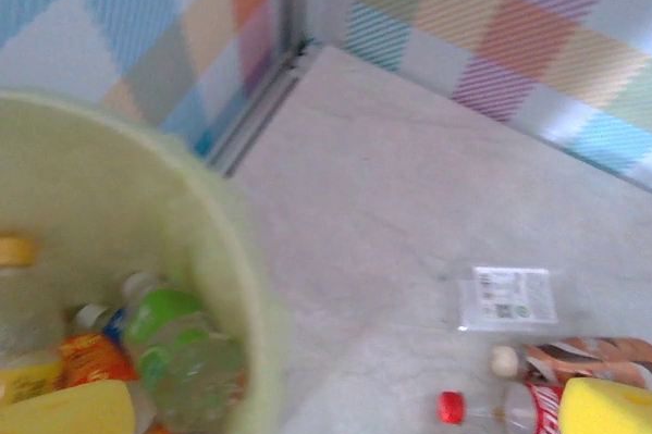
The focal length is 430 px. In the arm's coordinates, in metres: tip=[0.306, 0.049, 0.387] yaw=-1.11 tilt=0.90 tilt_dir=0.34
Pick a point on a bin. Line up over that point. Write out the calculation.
Bin: pixel (99, 186)
Where the gripper would land: (289, 429)
Error right in the picture ≈ -0.122 m
Error up in the picture ≈ 0.125 m
Picture right, in the arm's axes = (cos(yaw), sin(yaw)) = (cos(-1.11), sin(-1.11)) = (0.445, -0.896)
Picture up, in the arm's axes = (-sin(yaw), cos(yaw)) = (0.896, 0.445)
Move = error right × picture right + error up × picture up = -0.122 × (0.445, -0.896) + 0.125 × (0.896, 0.445) = (0.058, 0.165) m
Goal = tip + move = (0.306, 0.049) + (0.058, 0.165) = (0.364, 0.214) m
Distance to move = √(0.058² + 0.165²) = 0.175 m
Lined up before moving (within 0.02 m)? 0.175 ≥ 0.02, so no
